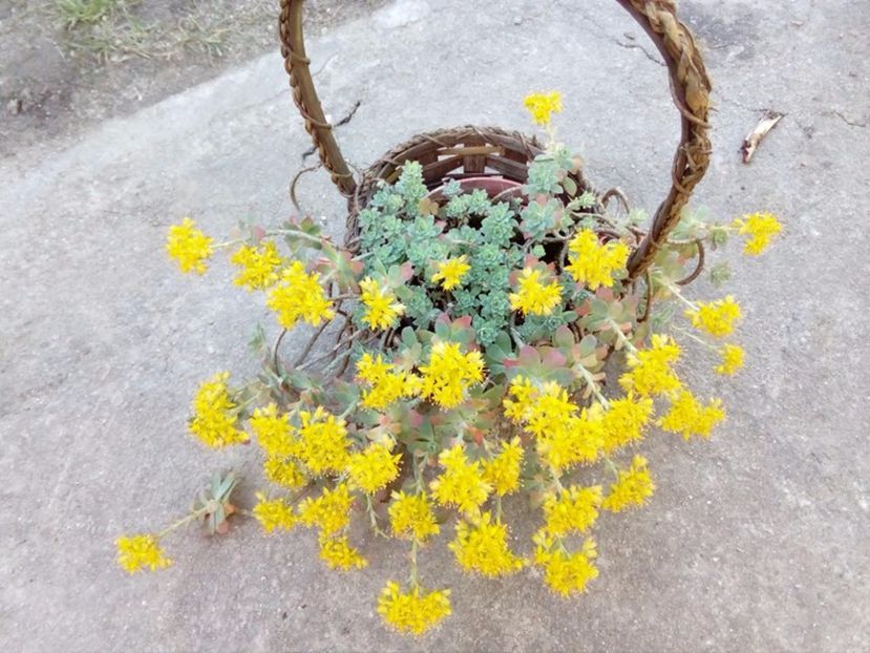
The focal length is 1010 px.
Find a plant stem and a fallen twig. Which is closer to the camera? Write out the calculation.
Plant stem: at (188, 519), depth ≈ 56.3 cm
Fallen twig: at (759, 133), depth ≈ 73.1 cm
Depths: 56.3 < 73.1
Closer: plant stem
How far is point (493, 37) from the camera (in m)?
0.815
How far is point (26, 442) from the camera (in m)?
0.647
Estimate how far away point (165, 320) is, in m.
0.686
